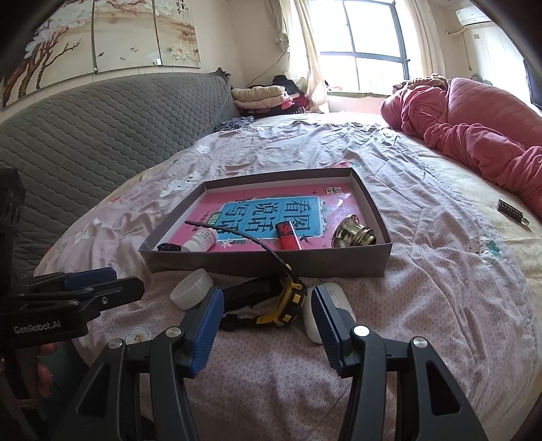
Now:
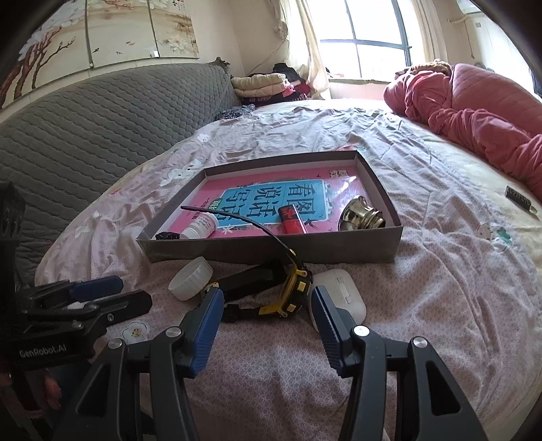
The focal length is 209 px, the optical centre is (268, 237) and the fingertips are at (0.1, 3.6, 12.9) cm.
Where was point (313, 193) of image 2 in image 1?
[309, 210]
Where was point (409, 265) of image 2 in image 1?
[398, 279]
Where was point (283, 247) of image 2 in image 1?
[279, 262]
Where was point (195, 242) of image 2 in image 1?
[196, 254]
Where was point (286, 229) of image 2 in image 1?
[282, 245]
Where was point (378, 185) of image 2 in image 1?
[371, 203]
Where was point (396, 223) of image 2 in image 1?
[386, 240]
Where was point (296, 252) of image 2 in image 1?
[292, 267]
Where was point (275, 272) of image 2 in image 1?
[271, 285]
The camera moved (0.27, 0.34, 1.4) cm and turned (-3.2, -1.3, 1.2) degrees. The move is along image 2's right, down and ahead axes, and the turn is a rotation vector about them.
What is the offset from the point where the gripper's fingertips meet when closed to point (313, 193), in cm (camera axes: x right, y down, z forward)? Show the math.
Same point in image 1: (309, 210)
Lens distortion: small
Without the rotation = (309, 210) rotated by (3.2, 1.3, -1.2) degrees = (314, 197)
Disparity in y = 197 − 193 = 4 px, too small to triangulate
Depth by eye ≈ 28.6 cm
Right of the camera ≈ 6.3 cm
Down from the camera ≈ -6.2 cm
Offset = (right, down, depth) − fingertips = (6.3, -6.2, 28.6) − (0.1, 3.6, 12.9) = (6.2, -9.8, 15.7) cm
If I closed now, would that point be between the fingertips? no
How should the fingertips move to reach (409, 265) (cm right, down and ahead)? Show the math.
Same point in image 1: (398, 279)
Lens distortion: too large to triangulate
Depth by eye ≈ 15.7 cm
Right of the camera ≈ 12.8 cm
Down from the camera ≈ 2.5 cm
Offset = (right, down, depth) − fingertips = (12.8, 2.5, 15.7) − (0.1, 3.6, 12.9) = (12.7, -1.1, 2.8) cm
If I closed now, would that point be between the fingertips? no
